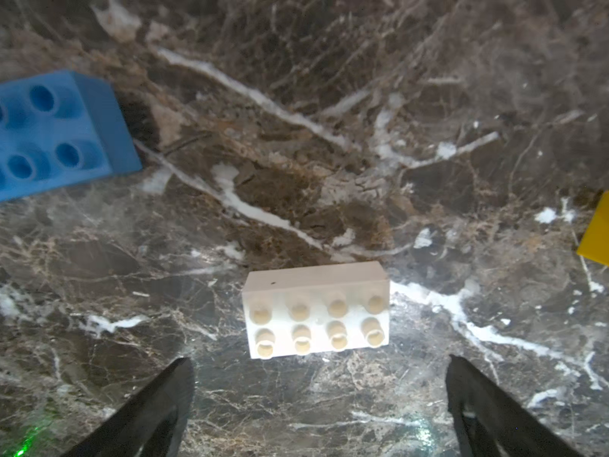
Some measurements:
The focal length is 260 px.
To slide the blue brick located at 43,135 horizontally in the image until it touches the white lego brick located at 310,308, which way does the blue brick located at 43,135 move, left or right?

right

A list of the two items meant to run from right to left was accidentally written left to right. Which item heads that mistaken list, the white lego brick located at 310,308 or the blue brick located at 43,135?

the blue brick

